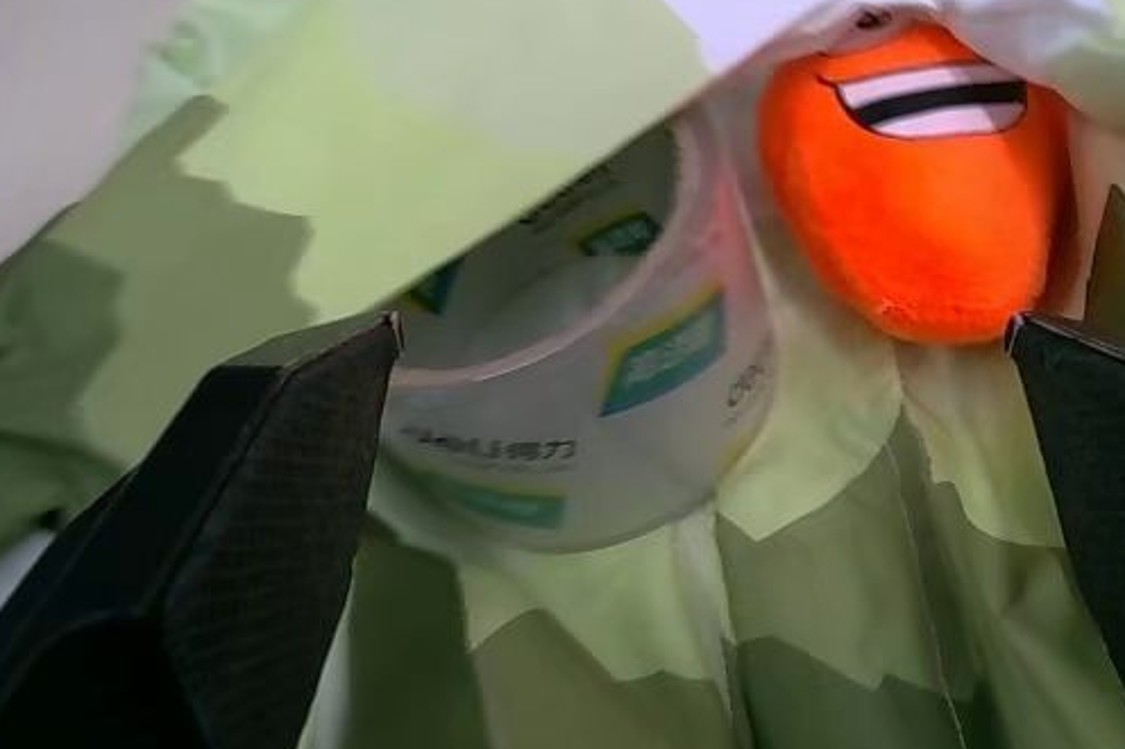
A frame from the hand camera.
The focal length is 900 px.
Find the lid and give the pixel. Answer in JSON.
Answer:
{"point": null}
